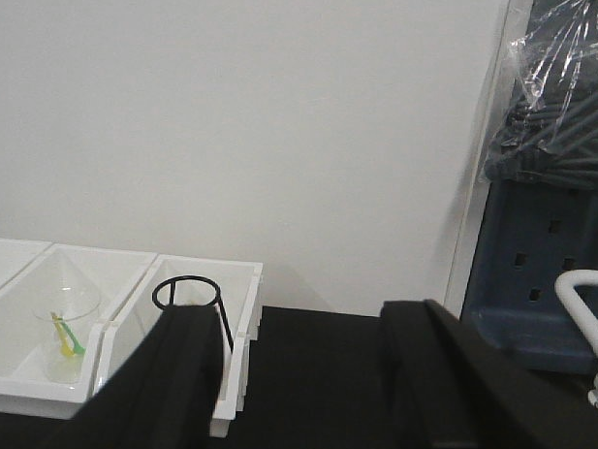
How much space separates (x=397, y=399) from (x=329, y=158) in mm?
615

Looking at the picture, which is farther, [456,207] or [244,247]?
[244,247]

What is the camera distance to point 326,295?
2.578 feet

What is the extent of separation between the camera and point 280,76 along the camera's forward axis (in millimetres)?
653

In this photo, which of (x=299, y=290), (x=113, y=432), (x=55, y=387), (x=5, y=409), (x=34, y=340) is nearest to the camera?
(x=113, y=432)

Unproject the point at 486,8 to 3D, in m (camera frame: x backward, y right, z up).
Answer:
(-0.602, 0.236, 0.273)

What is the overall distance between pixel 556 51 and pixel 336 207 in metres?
0.34

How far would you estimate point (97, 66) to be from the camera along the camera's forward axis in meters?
0.66

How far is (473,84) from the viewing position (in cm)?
64.1

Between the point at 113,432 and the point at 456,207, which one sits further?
the point at 456,207

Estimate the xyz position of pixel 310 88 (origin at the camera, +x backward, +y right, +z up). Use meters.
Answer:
(-0.657, 0.016, 0.187)

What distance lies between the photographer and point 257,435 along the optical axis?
0.56 meters

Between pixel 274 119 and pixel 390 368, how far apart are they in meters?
0.61

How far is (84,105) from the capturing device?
687 mm

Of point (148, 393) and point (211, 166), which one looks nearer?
point (148, 393)

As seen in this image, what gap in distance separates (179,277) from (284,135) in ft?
0.81

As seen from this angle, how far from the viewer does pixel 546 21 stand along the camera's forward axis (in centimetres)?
57.0

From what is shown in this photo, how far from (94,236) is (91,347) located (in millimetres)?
283

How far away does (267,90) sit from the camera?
66.2 cm

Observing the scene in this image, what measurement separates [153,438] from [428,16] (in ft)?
2.11

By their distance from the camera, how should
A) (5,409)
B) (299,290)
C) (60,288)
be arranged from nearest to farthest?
(5,409)
(60,288)
(299,290)

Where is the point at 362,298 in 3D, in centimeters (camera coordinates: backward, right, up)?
(-78.3, 10.3, -12.0)

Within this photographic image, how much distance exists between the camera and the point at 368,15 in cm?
61.5
